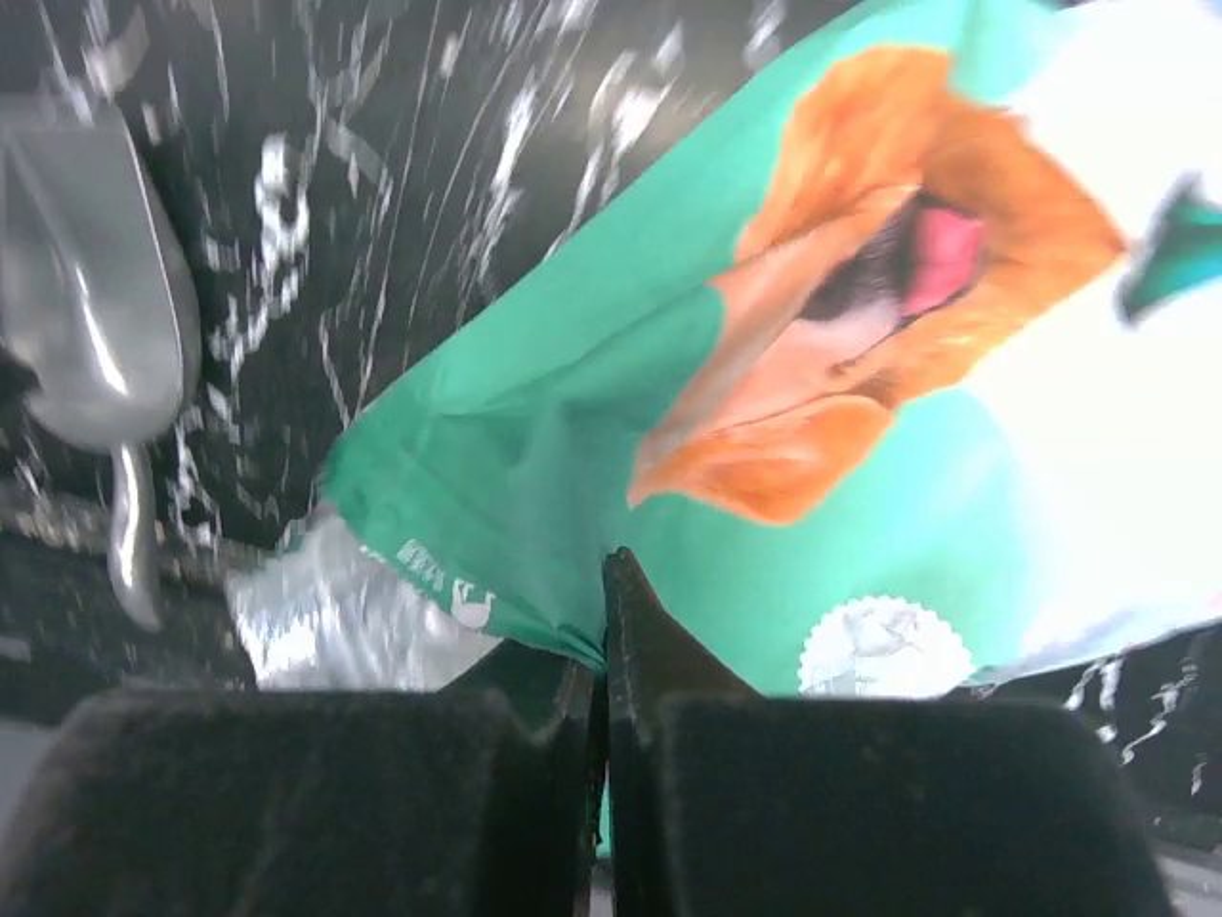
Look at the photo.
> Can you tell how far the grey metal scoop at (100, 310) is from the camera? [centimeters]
33.9cm.
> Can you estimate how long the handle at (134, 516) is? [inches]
3.4in.
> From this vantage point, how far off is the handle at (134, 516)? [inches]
13.6in.
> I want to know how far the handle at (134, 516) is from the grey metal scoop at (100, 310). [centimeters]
9.6cm.
